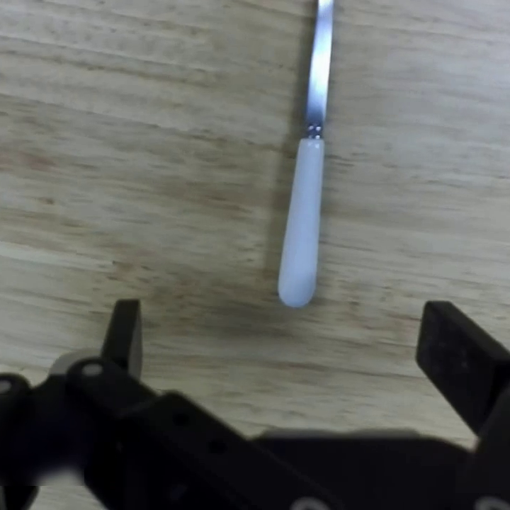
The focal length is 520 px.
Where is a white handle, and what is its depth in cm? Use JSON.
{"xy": [301, 234], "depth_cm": 18.3}
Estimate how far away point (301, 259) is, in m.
0.186
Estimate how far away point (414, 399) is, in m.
0.213
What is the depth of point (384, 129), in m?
0.178
